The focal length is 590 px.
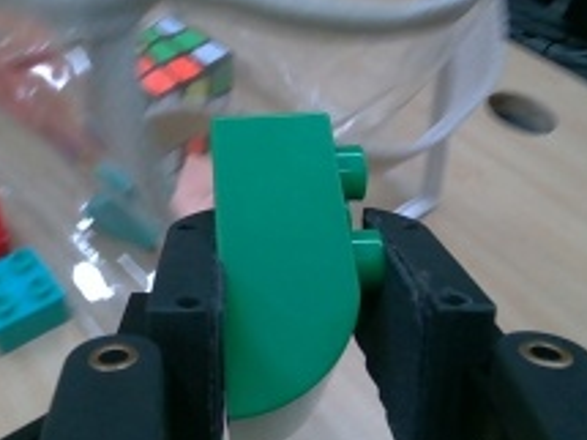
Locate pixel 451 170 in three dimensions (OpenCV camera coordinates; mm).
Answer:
(95, -30, 370)

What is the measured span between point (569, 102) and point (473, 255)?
0.641 ft

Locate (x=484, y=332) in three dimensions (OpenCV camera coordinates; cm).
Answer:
(2.3, 1.4, 7.6)

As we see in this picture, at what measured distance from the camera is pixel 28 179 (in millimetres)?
299

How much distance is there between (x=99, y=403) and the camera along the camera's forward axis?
0.196ft

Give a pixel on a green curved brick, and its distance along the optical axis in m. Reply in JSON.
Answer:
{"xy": [282, 258], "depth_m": 0.090}

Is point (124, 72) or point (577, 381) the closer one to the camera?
point (577, 381)

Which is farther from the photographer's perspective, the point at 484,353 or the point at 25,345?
the point at 25,345

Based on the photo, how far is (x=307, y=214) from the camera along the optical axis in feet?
0.306

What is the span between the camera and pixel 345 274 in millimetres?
90

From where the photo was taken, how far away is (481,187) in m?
0.364

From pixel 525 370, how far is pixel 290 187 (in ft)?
0.143

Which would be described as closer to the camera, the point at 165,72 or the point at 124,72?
the point at 124,72

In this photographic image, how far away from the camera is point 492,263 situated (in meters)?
0.323

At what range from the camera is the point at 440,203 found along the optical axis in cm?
34.7

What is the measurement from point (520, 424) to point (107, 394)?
1.69 inches

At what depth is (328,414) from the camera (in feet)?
0.805
